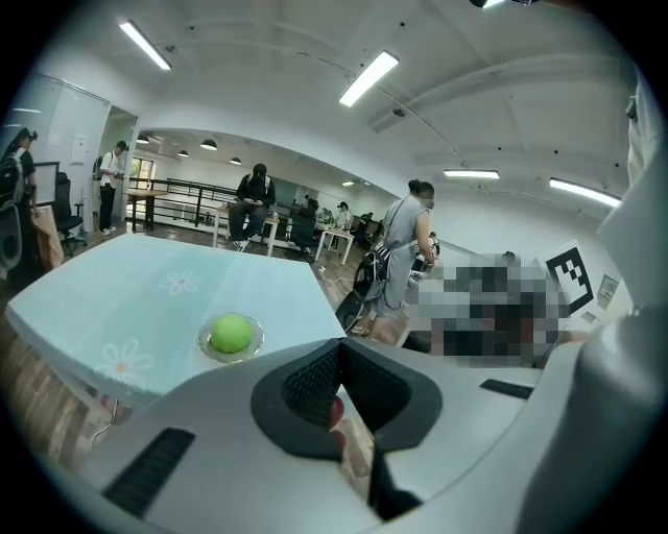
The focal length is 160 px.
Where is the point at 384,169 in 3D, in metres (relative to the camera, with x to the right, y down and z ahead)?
(1.236, -2.319, 3.443)

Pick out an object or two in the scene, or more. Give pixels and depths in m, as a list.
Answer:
- dish (206, 345): 0.279 m
- vegetable (230, 332): 0.300 m

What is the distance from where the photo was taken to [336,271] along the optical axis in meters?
3.120

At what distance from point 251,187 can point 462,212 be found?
4.625 meters

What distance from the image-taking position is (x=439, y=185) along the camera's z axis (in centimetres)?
384.8

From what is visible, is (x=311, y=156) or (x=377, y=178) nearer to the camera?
(x=311, y=156)

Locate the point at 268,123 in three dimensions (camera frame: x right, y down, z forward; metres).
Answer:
(-1.257, -2.689, 2.290)

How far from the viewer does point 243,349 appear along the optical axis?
31.4 centimetres

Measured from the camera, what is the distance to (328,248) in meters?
4.510

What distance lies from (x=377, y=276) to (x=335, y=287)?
1346 millimetres

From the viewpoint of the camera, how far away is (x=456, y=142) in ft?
6.663

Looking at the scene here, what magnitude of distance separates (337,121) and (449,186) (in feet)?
11.086

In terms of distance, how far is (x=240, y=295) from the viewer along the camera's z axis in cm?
50.0

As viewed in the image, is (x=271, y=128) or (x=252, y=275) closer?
(x=252, y=275)

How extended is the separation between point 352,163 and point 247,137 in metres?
2.225

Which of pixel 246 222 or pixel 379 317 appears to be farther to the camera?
pixel 246 222

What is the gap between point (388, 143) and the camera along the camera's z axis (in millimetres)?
3142

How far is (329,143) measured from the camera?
9.292 feet
